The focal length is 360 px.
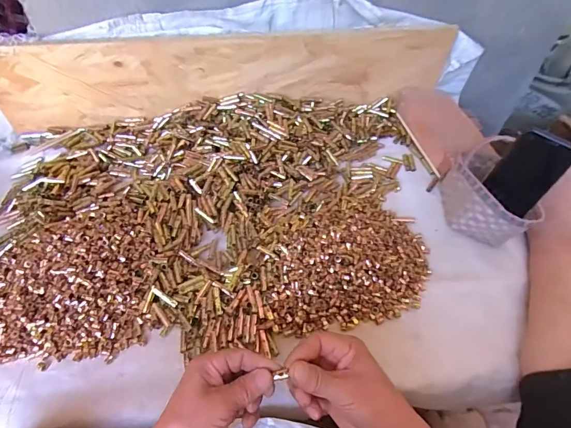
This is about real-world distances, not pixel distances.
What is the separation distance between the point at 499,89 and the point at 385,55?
32.4 centimetres

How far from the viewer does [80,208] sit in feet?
2.05

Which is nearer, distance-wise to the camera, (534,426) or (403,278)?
(534,426)

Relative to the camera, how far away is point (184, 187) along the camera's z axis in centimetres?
63.2

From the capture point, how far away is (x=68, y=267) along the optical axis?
49.5 cm

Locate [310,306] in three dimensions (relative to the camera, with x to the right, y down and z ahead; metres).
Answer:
(0.034, 0.130, 0.506)

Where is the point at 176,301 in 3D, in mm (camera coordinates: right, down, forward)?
(-154, 123, 499)

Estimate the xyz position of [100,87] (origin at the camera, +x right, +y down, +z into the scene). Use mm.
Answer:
(-365, -249, 692)

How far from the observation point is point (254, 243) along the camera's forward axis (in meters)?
0.59

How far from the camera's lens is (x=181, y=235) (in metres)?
0.59

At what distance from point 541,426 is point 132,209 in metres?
0.62

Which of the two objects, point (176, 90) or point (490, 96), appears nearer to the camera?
point (176, 90)

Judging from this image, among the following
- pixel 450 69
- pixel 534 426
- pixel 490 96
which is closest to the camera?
pixel 534 426

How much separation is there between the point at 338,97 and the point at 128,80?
43.6cm

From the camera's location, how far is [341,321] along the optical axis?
0.51 m

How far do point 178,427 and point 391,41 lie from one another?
71.8cm

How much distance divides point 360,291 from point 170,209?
1.099 ft

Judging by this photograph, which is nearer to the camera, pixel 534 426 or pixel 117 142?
pixel 534 426

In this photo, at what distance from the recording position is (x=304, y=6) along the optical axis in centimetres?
65.2

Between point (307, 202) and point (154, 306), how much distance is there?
1.038ft

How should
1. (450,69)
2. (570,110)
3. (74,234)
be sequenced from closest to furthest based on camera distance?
1. (74,234)
2. (450,69)
3. (570,110)

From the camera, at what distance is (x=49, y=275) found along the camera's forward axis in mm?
497

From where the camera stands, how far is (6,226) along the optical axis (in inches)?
23.94
